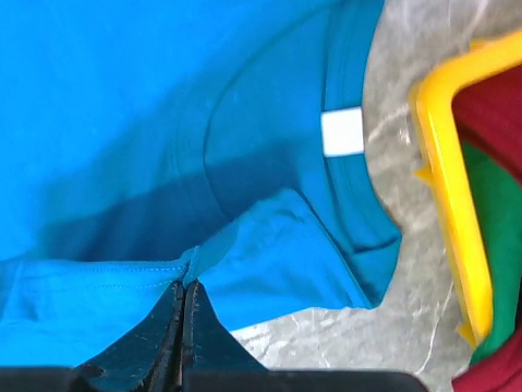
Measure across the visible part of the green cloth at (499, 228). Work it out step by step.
Real span ~ 9.8 cm
Endpoints: (497, 164), (503, 343)
Span in pixels = sqrt((503 - 497)**2 + (343 - 164)**2) = 179 px
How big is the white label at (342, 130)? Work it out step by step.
Real span ~ 2.7 cm
Endpoints: (340, 111), (345, 155)
Span in pixels = sqrt((345 - 340)**2 + (155 - 111)**2) = 44 px
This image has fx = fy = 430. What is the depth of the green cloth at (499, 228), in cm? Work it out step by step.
Depth = focal length * real span / span in pixels = 430 * 9.8 / 179 = 23.5 cm
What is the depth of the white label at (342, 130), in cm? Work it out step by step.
Depth = focal length * real span / span in pixels = 430 * 2.7 / 44 = 26.4 cm
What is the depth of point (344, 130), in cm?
25.7
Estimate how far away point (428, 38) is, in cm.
24.3
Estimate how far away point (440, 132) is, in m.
0.203
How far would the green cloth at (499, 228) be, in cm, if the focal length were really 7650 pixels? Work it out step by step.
Depth = focal length * real span / span in pixels = 7650 * 9.8 / 179 = 418.8 cm
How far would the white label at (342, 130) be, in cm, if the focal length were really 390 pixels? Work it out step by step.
Depth = focal length * real span / span in pixels = 390 * 2.7 / 44 = 23.9 cm
